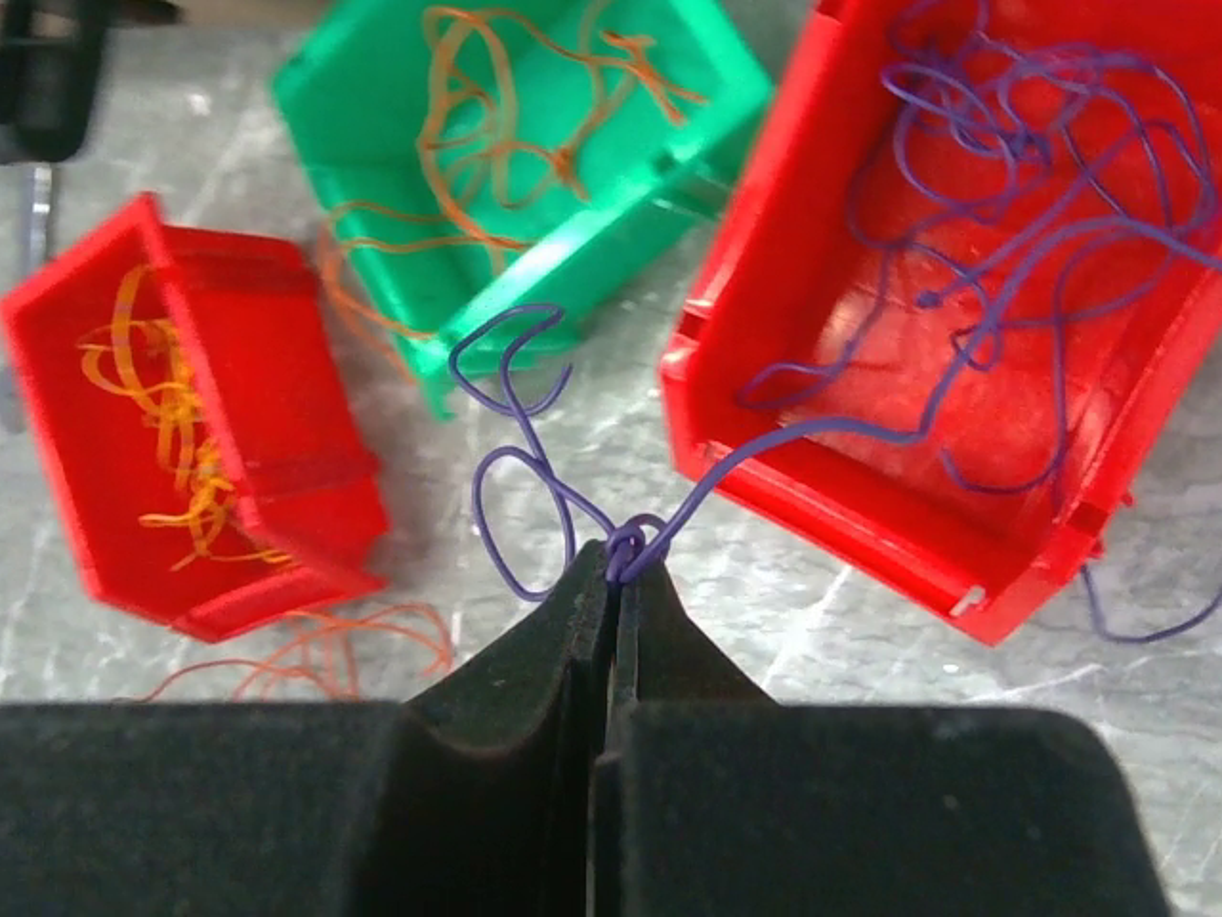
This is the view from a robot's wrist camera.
From the lens, the large red bin located at x=230, y=287 is about 33.8 cm away.
Side to side, the width of the large red bin located at x=230, y=287 is about 13.5 cm.
